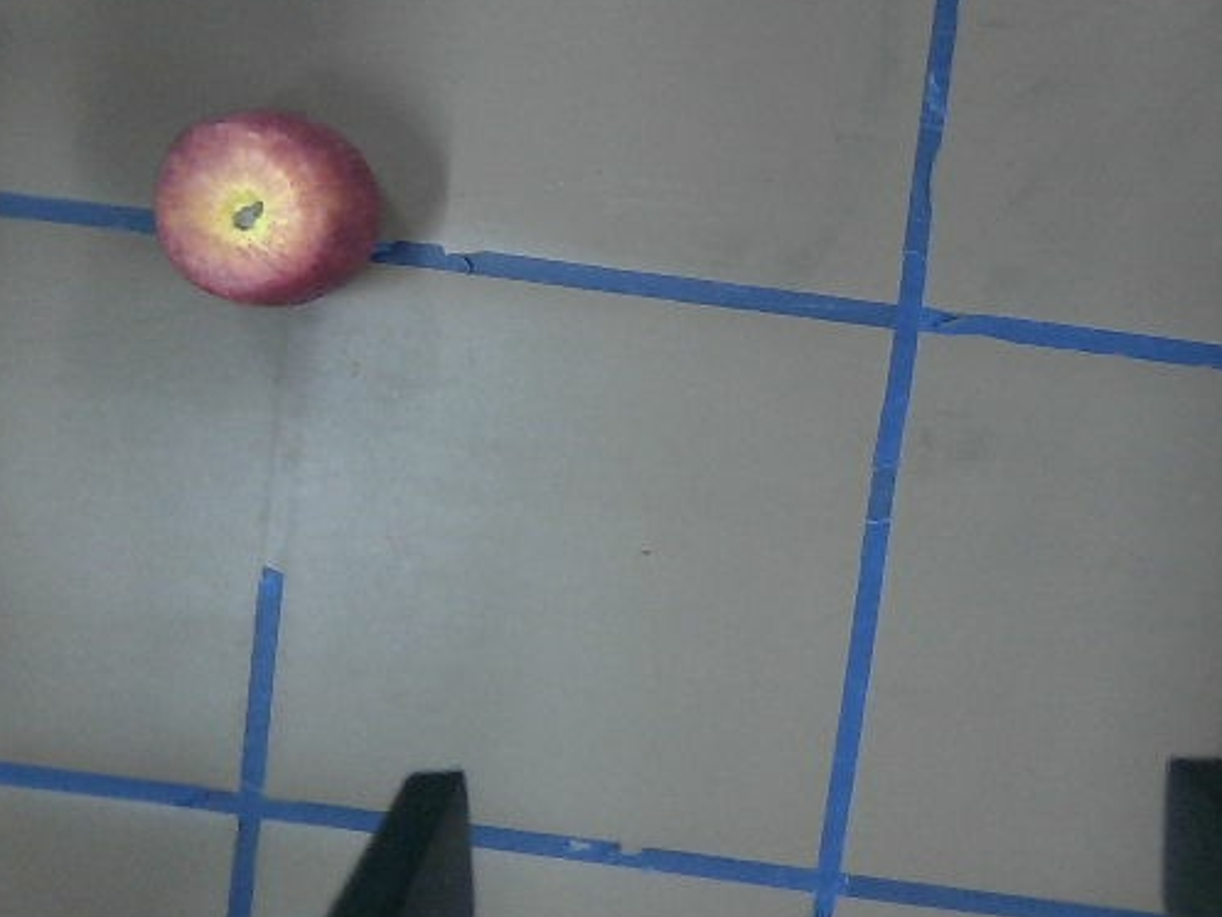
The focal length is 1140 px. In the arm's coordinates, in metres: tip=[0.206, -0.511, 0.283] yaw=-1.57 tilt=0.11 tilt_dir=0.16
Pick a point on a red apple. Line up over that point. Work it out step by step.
Red apple: at (264, 207)
Spot straight below the gripper: (772, 520)
Gap right in the image ~ -0.178 m
Gap up in the image ~ 0.123 m
Image right, in the arm's axes = (cos(yaw), sin(yaw)) = (cos(-1.57), sin(-1.57)) = (0.001, -1.000)
Image up, in the arm's axes = (-sin(yaw), cos(yaw)) = (1.000, 0.001)
Move = gap right * image right + gap up * image up = -0.178 * (0.001, -1.000) + 0.123 * (1.000, 0.001) = (0.123, 0.178) m
Goal = tip + move = (0.206, -0.511) + (0.123, 0.178) = (0.329, -0.333) m
Length of the move = sqrt(0.123**2 + 0.178**2) = 0.216 m
Lined up to begin with (within 0.02 m)? 0.216 >= 0.02, so no
